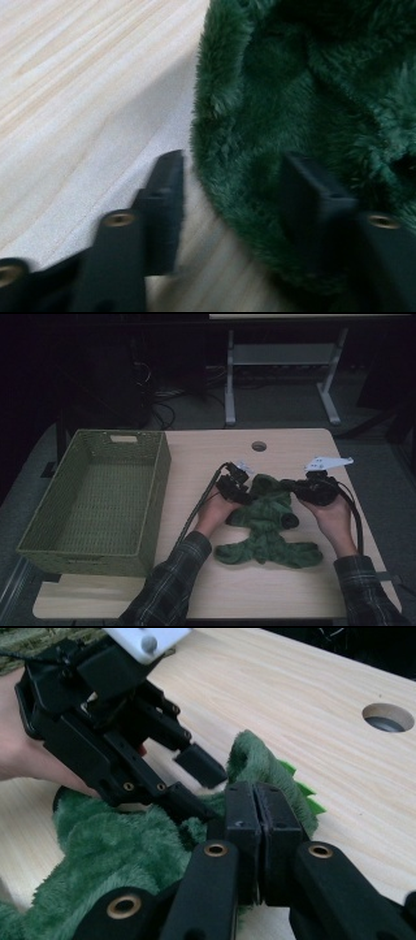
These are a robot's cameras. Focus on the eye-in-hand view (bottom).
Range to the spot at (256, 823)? approx. 7.6 centimeters
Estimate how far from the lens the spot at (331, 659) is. approx. 36.4 centimeters
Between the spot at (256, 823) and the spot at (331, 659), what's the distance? approx. 36.9 centimeters
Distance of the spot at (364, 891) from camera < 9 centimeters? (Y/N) Y
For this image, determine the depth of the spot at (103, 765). approx. 15.7 centimeters
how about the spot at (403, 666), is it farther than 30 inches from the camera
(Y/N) Y
